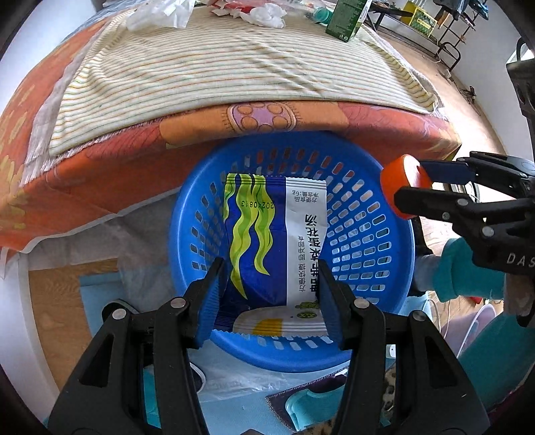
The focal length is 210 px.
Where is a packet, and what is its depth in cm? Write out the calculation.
Position in the image: (274, 218)
Opposite edges: (229, 253), (318, 258)
Size in the image = √((318 - 229)² + (258 - 253)²) = 89 px
Real size ≈ 4.7 cm
Distance = focal length × real size / size in the image = 210 × 4.7 / 89 = 11.1 cm
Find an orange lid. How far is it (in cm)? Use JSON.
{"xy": [405, 171], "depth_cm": 11.1}
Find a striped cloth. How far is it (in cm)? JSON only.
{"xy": [130, 79], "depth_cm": 13.9}
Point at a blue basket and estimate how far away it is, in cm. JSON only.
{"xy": [368, 247], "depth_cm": 25.7}
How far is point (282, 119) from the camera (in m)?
0.151
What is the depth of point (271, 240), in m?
0.110
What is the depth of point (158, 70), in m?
0.146
